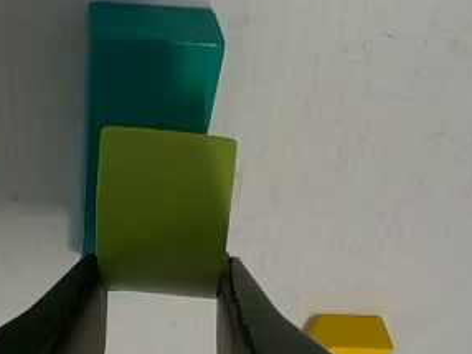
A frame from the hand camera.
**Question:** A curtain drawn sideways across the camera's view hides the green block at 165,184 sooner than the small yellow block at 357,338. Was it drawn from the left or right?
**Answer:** Left

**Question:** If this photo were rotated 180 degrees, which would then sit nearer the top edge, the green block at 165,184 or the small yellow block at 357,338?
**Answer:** The small yellow block

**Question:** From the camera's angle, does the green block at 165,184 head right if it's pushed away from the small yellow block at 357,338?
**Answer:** No

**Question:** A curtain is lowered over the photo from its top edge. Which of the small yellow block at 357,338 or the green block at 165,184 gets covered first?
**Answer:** The green block

